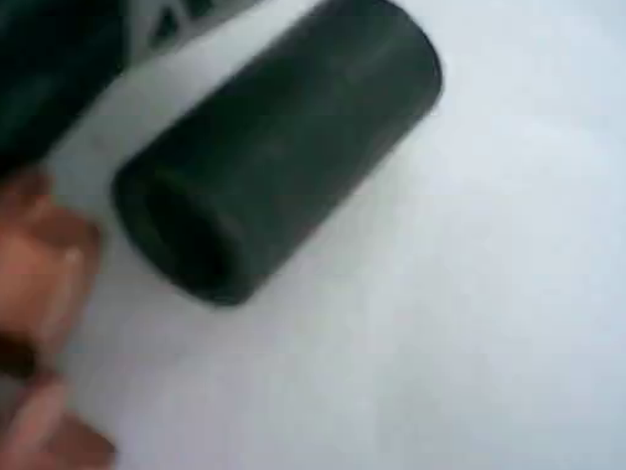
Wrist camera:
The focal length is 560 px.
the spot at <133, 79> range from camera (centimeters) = 14.8
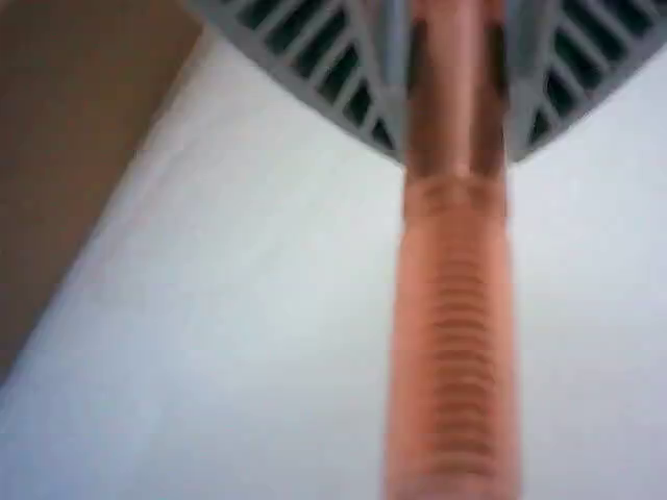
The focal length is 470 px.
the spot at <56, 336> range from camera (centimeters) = 15.5
